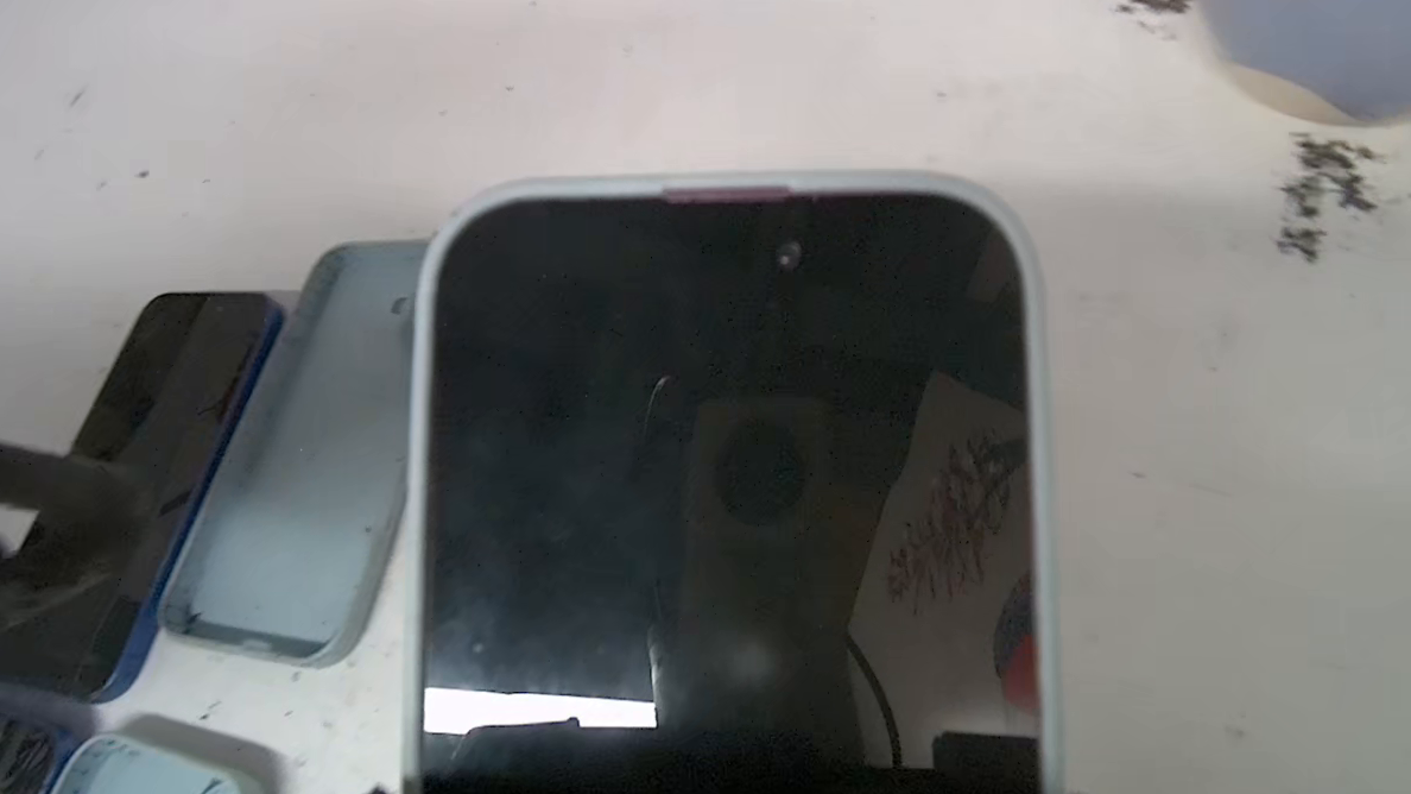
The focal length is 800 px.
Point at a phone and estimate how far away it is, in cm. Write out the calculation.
Position in the image: (733, 775)
Edge pixels: (418, 643), (1052, 640)
Size in the image = sqrt((1052 - 418)**2 + (643 - 640)**2) = 634 px
Real size ~ 7.1 cm
Depth = focal length * real size / size in the image = 800 * 7.1 / 634 = 9.0 cm
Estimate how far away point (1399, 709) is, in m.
0.187
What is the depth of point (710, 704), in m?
0.088
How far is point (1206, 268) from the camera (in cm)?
24.6
